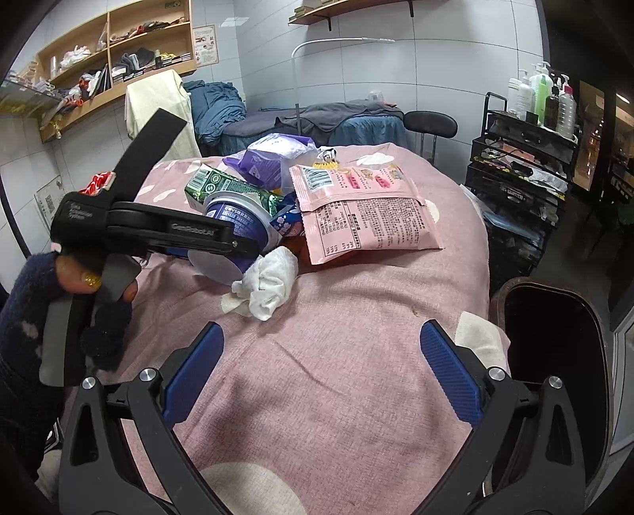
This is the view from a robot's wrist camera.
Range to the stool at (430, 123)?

105.7 cm

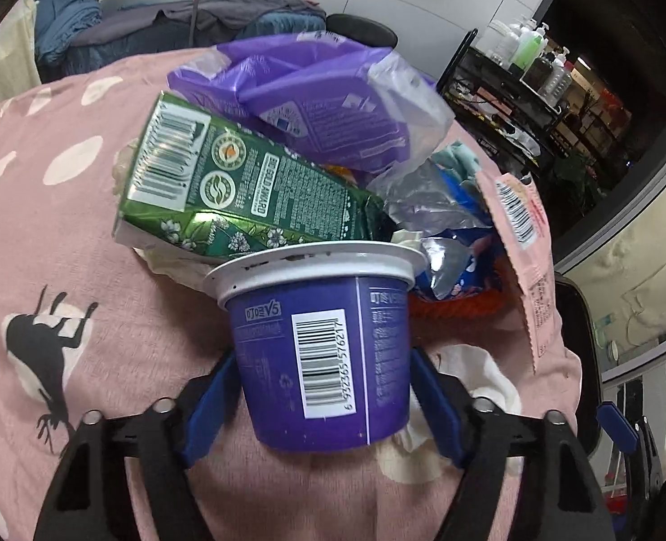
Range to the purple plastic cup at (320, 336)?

7.6 cm

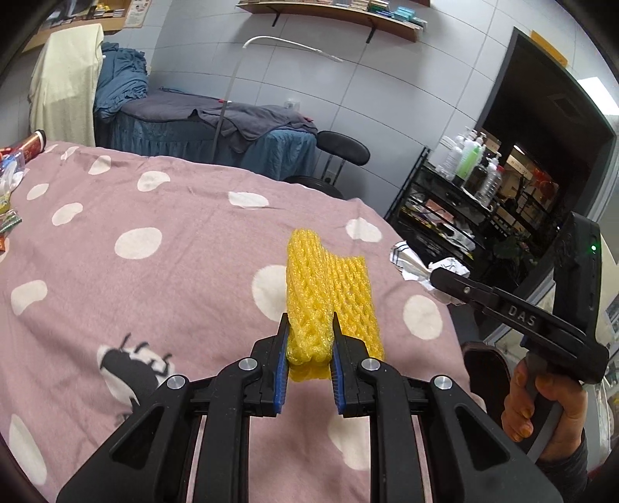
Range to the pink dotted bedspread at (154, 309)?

19.4 cm

